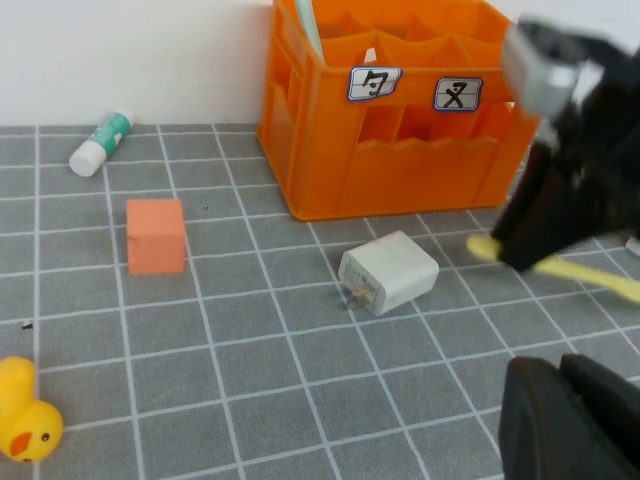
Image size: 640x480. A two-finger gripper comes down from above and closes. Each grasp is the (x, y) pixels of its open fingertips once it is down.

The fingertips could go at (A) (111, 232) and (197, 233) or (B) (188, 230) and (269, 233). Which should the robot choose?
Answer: A

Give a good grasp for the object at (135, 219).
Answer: [[111, 248], [197, 246]]

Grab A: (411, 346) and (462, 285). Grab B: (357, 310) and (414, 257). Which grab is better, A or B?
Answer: B

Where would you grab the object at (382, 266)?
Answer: [[330, 272], [440, 288]]

